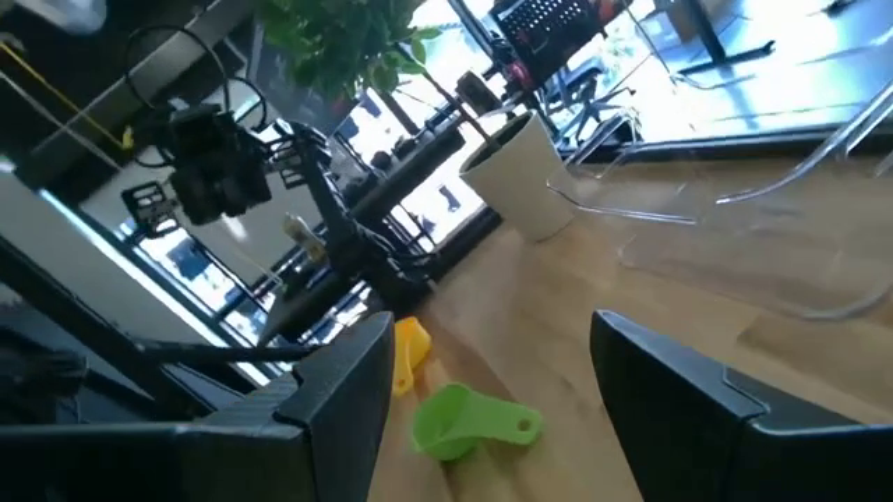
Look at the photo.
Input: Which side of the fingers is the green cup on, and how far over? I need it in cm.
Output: 0.4 cm to the left
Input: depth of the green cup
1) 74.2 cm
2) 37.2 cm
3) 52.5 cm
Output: 2
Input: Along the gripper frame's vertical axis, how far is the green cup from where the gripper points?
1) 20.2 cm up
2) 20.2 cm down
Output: 2
